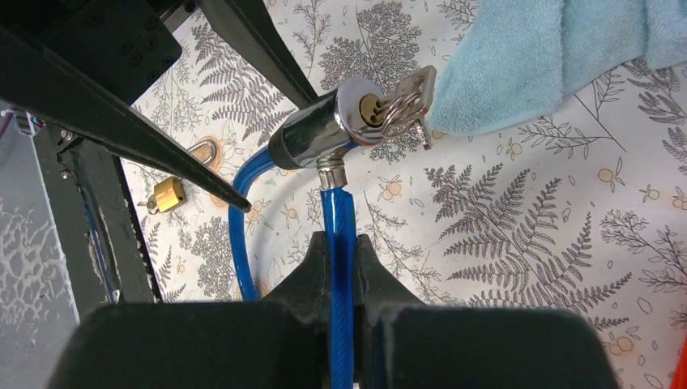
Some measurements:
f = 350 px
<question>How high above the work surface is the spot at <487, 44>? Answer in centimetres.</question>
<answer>3.3 centimeters</answer>
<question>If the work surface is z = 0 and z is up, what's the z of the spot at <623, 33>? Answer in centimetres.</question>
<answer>2.7 centimeters</answer>
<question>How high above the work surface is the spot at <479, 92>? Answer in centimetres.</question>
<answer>2.1 centimeters</answer>
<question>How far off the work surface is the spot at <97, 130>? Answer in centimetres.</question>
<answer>19.2 centimeters</answer>
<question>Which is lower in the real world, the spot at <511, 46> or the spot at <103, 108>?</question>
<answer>the spot at <511, 46></answer>
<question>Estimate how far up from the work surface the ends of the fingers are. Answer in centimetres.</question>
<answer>12.9 centimeters</answer>
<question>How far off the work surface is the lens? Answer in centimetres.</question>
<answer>26.9 centimeters</answer>
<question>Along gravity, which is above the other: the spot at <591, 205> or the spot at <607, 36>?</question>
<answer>the spot at <607, 36></answer>
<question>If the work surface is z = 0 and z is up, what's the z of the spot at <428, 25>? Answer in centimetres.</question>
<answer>0.0 centimeters</answer>
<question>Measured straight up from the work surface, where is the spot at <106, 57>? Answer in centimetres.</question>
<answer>17.6 centimeters</answer>
